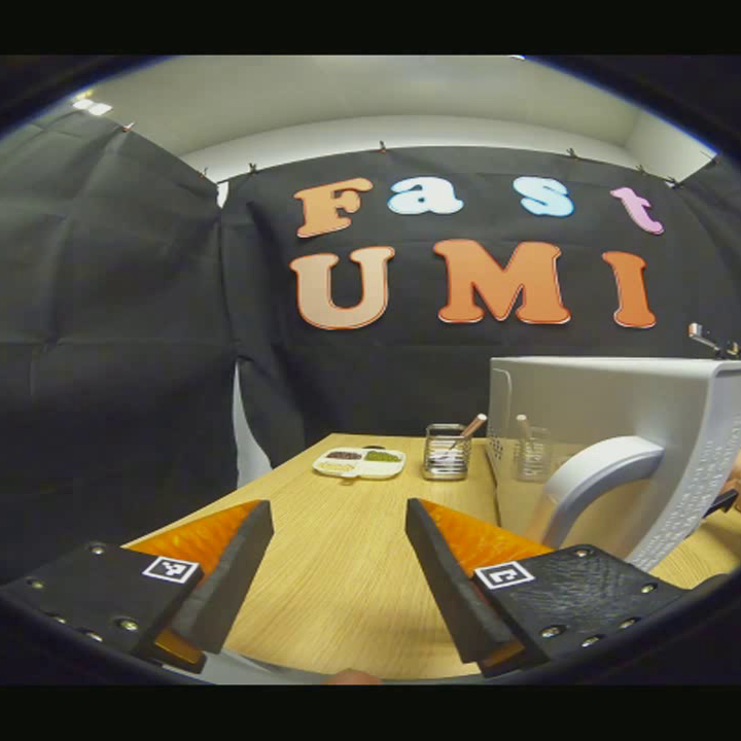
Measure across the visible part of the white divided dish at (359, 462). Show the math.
Real size ≈ 18.9 cm
Opposite edges: (313, 463), (404, 463)
Apparent size = 404 - 313 = 91 px
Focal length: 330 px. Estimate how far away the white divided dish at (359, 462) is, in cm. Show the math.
Distance = focal length × real size / apparent size = 330 × 18.9 / 91 = 68.5 cm
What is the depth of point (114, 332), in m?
0.745
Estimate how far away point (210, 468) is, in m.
1.027
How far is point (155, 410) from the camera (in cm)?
85.1
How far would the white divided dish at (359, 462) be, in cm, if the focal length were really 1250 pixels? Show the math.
Distance = focal length × real size / apparent size = 1250 × 18.9 / 91 = 259.6 cm
